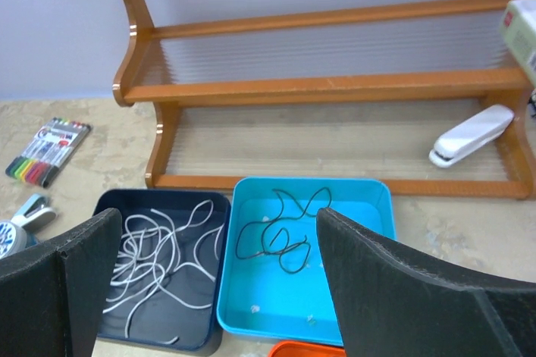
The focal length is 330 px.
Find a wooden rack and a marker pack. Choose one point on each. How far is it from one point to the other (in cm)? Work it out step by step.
Wooden rack: at (499, 86), depth ~ 31.9 cm
Marker pack: at (35, 167), depth ~ 57.2 cm
Difference across the image ~ 60.3 cm
Depth difference = 57.2 - 31.9 = 25.3 cm
Straight-line distance = sqrt(difference across the image**2 + depth difference**2) = sqrt(60.3**2 + 25.3**2) = 65.4 cm
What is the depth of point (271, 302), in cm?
38.4
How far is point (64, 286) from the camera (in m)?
0.094
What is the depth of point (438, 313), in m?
0.066
